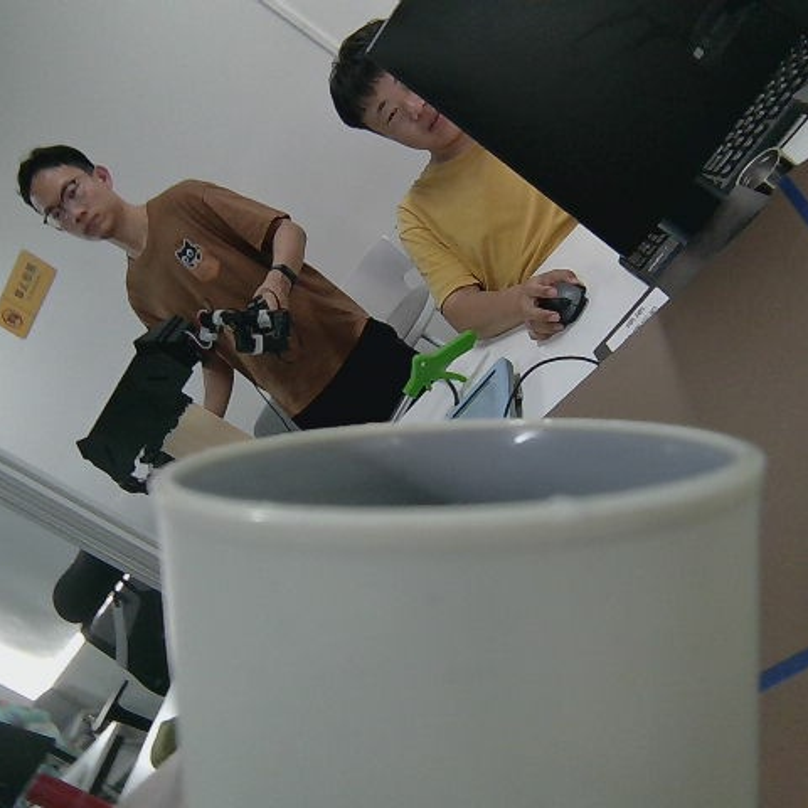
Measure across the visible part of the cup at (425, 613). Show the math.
Actual span ≈ 9.2 cm
Endpoints: (169, 613), (756, 613)
Apparent span = 756 - 169 = 587 px
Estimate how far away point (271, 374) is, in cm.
208.9
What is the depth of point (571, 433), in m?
0.19
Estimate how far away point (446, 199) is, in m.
1.58
